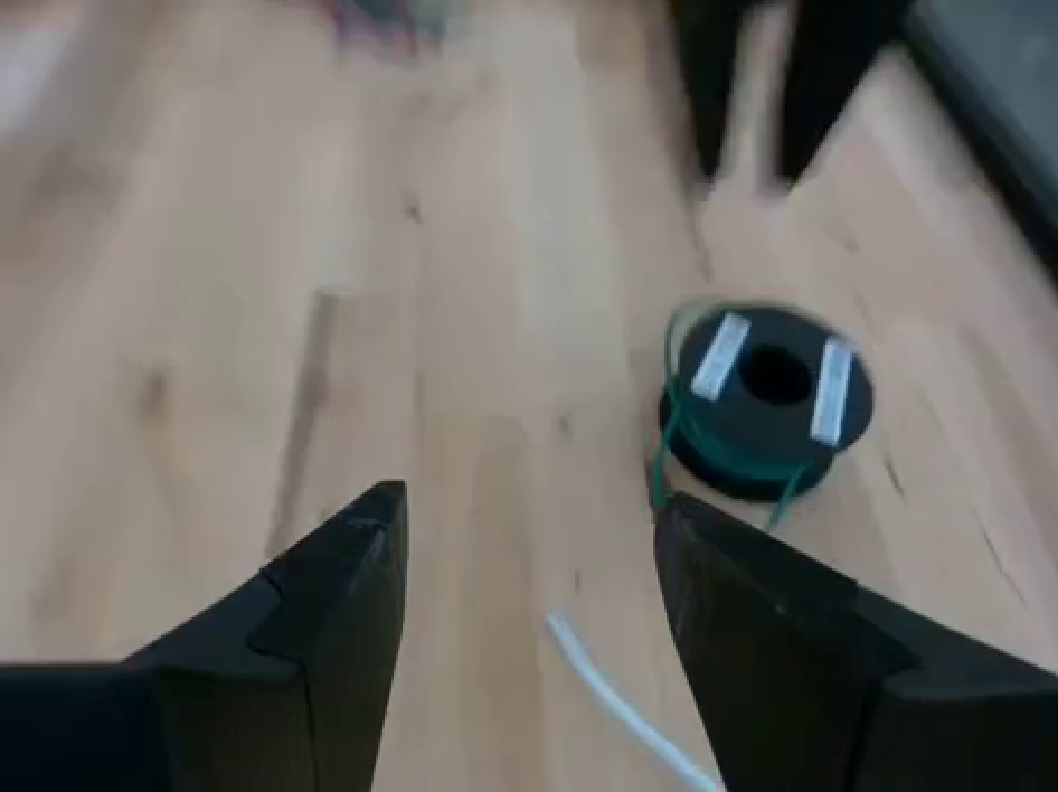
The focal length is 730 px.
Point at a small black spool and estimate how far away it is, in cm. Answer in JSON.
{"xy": [761, 412], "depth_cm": 24.8}
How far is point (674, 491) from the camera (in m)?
0.27
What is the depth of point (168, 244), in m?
0.31
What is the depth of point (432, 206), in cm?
34.5
